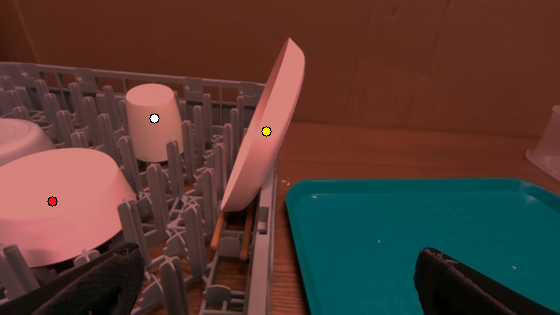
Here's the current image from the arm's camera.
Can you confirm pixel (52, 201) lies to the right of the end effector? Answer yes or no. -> no
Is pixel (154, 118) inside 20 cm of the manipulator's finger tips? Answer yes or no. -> no
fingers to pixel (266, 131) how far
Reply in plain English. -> The gap is 12.9 cm.
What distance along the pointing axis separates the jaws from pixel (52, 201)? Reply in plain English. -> It's 10.3 cm.
